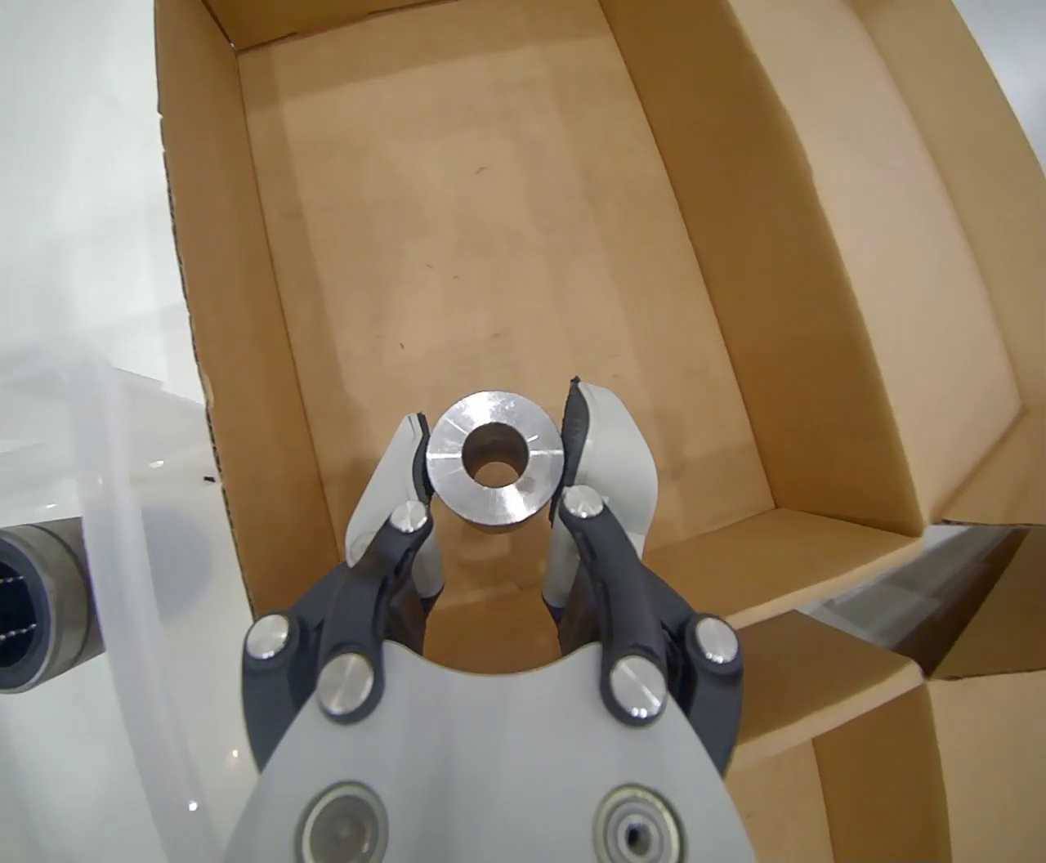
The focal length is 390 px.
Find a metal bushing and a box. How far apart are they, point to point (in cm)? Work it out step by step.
Metal bushing: pixel (502, 418), depth ≈ 11.1 cm
Box: pixel (415, 207), depth ≈ 18.5 cm
Offset in the image plane ≈ 10.9 cm
Depth offset = 18.5 - 11.1 = 7.4 cm
Distance = sqrt(offset in the image plane^2 + depth offset^2) = sqrt(10.9^2 + 7.4^2) = 13.2 cm
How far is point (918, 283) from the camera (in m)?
0.146
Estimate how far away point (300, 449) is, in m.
0.163
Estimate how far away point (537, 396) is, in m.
0.179
